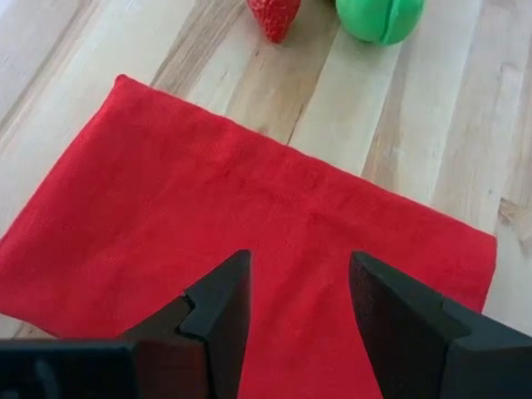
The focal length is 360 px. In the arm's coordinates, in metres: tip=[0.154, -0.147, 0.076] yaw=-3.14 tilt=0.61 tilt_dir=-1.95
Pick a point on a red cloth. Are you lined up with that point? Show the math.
Red cloth: pixel (171, 188)
Where the gripper would land if lowered vertically: (245, 272)
Offset right in the image ≈ -0.042 m
Offset up in the image ≈ 0.043 m
Image right, in the arm's axes = (cos(yaw), sin(yaw)) = (cos(-3.14), sin(-3.14)) = (-1.000, -0.002)
Image up, in the arm's axes = (-sin(yaw), cos(yaw)) = (0.002, -1.000)
Move = offset right * image right + offset up * image up = -0.042 * (-1.000, -0.002) + 0.043 * (0.002, -1.000) = (0.042, -0.043) m
Goal = tip + move = (0.154, -0.147) + (0.042, -0.043) = (0.196, -0.190) m
Distance to move = sqrt(0.042^2 + (-0.043)^2) = 0.060 m
Lined up (within 0.02 m)? 0.060 >= 0.02, so no
